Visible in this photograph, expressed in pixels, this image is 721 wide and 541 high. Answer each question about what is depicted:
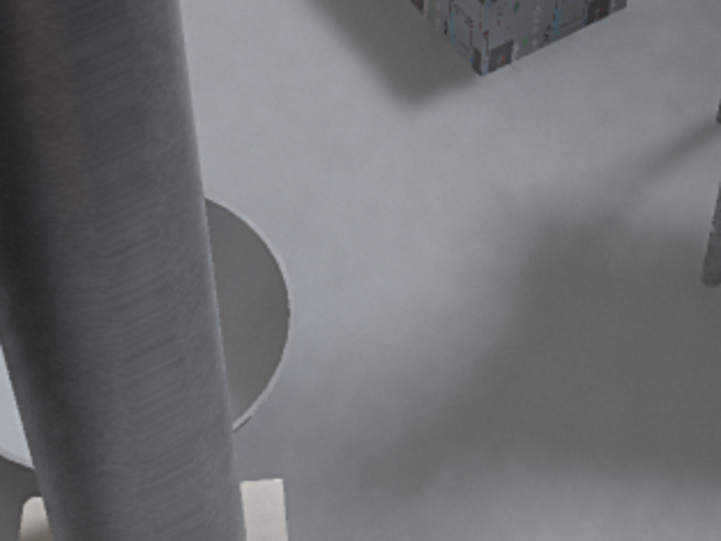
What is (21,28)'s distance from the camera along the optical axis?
446mm

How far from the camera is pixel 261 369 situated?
911 mm

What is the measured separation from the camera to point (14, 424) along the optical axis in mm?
908

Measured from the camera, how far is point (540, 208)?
1001 millimetres

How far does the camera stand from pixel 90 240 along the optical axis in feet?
1.65
